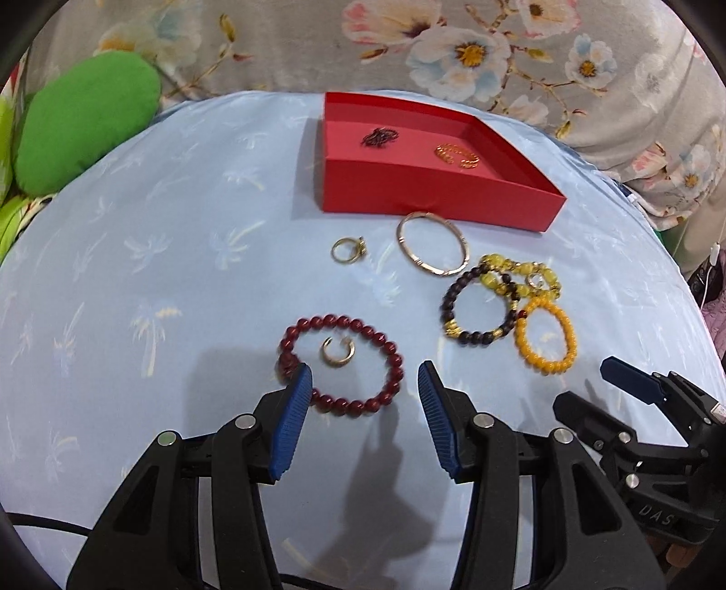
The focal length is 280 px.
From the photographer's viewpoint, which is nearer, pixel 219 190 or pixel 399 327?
pixel 399 327

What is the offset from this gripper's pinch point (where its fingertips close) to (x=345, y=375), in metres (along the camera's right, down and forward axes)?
(-0.009, 0.007, 0.011)

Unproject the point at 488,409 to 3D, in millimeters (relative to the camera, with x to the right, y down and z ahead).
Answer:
(72, 66, 139)

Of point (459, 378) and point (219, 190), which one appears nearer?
point (459, 378)

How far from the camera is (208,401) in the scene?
119mm

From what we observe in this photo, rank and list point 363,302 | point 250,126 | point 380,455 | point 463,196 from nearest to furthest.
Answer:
point 380,455 < point 363,302 < point 463,196 < point 250,126

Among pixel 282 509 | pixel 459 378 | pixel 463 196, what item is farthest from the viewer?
pixel 463 196

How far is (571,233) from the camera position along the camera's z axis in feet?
0.899

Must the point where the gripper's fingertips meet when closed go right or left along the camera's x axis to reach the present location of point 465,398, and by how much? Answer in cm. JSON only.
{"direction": "right", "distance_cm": 3.6}

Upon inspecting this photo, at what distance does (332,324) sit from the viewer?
15.6cm

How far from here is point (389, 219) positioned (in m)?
0.217

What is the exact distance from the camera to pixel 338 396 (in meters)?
0.134

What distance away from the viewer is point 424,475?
0.114 metres

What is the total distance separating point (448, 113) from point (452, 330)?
1.184 ft

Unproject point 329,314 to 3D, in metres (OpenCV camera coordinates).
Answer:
(-0.020, 0.011, 0.161)

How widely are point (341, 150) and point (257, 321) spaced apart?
0.742 ft

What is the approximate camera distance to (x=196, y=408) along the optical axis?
0.115 m

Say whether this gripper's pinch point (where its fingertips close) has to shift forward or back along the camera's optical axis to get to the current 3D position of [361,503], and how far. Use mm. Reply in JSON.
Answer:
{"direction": "back", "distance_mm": 27}

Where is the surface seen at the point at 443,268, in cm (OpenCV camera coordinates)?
(5.8, -1.9, 19.7)

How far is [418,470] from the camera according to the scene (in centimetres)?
11.6

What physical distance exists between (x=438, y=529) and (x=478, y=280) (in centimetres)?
16.7

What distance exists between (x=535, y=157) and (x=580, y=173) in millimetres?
162

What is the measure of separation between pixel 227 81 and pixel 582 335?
683 millimetres

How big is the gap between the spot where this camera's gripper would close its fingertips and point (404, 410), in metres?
0.033

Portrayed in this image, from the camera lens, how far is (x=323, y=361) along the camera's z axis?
0.144 m

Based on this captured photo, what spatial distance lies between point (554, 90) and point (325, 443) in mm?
768

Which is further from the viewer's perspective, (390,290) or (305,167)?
(305,167)
